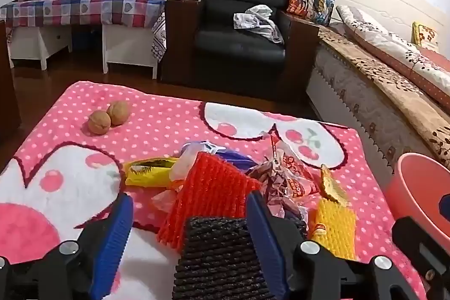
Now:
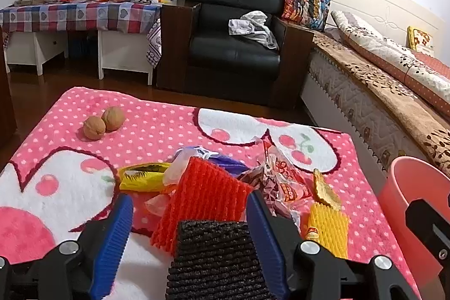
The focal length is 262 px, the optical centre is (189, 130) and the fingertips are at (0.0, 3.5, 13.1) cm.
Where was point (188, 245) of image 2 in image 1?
[196, 242]
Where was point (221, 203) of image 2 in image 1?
[230, 199]
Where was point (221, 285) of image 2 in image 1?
[229, 283]
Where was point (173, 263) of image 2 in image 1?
[181, 260]
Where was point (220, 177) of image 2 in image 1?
[228, 172]
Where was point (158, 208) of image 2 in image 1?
[164, 204]
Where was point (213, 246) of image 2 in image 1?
[222, 243]
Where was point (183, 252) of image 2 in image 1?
[191, 249]
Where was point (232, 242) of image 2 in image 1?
[240, 240]
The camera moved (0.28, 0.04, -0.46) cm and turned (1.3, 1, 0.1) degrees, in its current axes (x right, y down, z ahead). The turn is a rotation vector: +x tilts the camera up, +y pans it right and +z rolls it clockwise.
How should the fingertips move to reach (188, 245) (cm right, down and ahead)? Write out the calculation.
In image 1: (196, 242)
Lens distortion: small
Without the rotation = (196, 242) rotated by (-1.3, -1, -0.1) degrees = (192, 249)
Shift in x = 192 - 188 = 4 px, too small to triangulate
Depth ~ 17.7 cm
Right of the camera ~ 0.0 cm
Down from the camera ~ 8.4 cm
Offset = (right, down, depth) - fingertips = (0.0, 8.4, 17.7) - (0.0, 3.5, 13.1) = (0.0, 4.9, 4.6) cm
Between the fingers? no
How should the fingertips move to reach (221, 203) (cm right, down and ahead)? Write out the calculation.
In image 1: (230, 199)
Lens distortion: small
Without the rotation = (230, 199) rotated by (-1.3, -1, -0.1) degrees = (226, 205)
Shift in x = 226 - 221 = 5 px, too small to triangulate
Depth ~ 20.4 cm
Right of the camera ~ 2.6 cm
Down from the camera ~ 5.8 cm
Offset = (right, down, depth) - fingertips = (2.6, 5.8, 20.4) - (0.0, 3.5, 13.1) = (2.6, 2.3, 7.3) cm
Between the fingers? no
